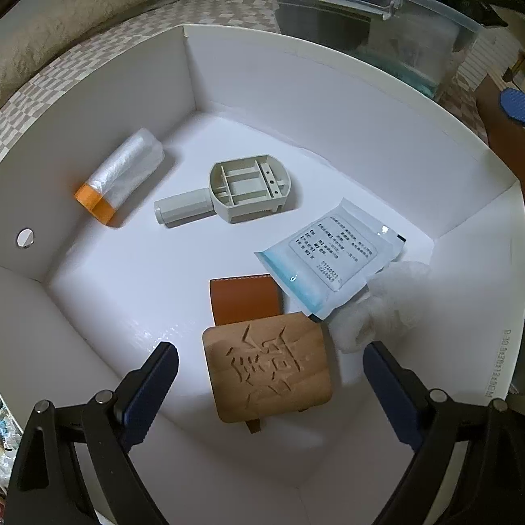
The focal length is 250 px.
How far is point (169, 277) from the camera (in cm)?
17.5
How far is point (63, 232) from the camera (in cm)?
16.5
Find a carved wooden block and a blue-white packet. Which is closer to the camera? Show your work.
Carved wooden block: pixel (267, 366), depth ≈ 14.2 cm
Blue-white packet: pixel (330, 255), depth ≈ 16.8 cm
Compare the depths: 14.2 < 16.8
Closer: carved wooden block
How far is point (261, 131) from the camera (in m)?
0.216
